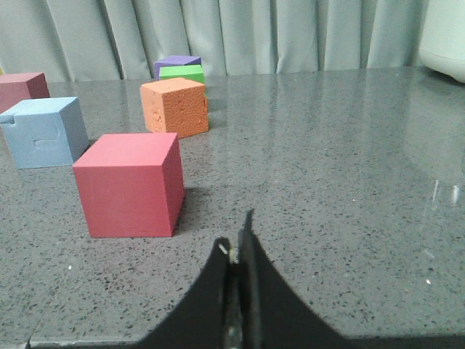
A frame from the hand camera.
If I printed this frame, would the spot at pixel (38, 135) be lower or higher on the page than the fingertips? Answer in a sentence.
In the frame, the spot at pixel (38, 135) appears higher than the fingertips.
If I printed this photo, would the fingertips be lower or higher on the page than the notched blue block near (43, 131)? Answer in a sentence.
In the photo, the fingertips appear lower than the notched blue block near (43, 131).
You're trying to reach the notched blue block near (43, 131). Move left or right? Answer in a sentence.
To line up with the notched blue block near (43, 131), the gripper must shift left.
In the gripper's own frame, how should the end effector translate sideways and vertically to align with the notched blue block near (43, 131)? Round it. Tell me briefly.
Shift 20 cm left and 3 cm down.
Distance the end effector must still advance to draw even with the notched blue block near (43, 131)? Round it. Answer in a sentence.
The forward distance from the fingertips along the approach axis to the notched blue block near (43, 131) is 26 cm.
